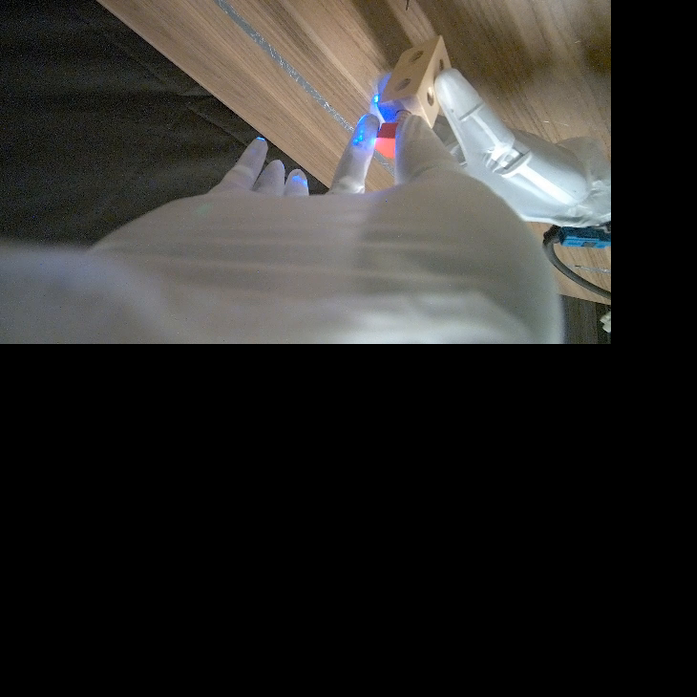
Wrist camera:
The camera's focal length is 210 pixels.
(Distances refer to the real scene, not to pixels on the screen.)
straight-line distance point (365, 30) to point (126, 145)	49.7 cm
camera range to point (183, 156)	49.6 cm
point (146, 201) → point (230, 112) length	26.9 cm
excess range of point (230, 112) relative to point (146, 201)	10.8 cm
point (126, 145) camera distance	44.3 cm
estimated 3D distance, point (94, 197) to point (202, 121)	25.3 cm
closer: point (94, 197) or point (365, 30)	point (365, 30)
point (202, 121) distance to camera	52.5 cm
